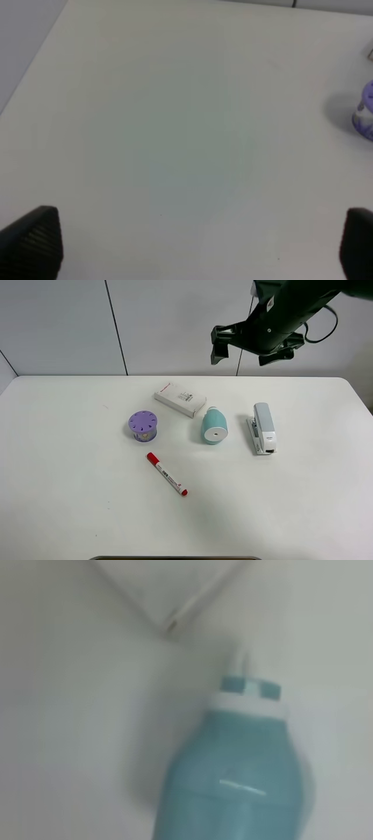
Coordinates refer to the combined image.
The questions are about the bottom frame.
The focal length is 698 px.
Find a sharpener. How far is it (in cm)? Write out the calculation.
Position in the image: (231, 811)
Opposite edges: (171, 765), (303, 791)
Apparent size = sqrt((303 - 171)^2 + (791 - 765)^2) = 135 px
Actual size: about 5.6 cm
Distance from the camera = focal length * actual size / apparent size = 698 * 5.6 / 135 = 29.0 cm
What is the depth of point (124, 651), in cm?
37.6
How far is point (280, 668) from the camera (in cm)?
36.5
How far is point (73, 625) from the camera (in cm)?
38.2
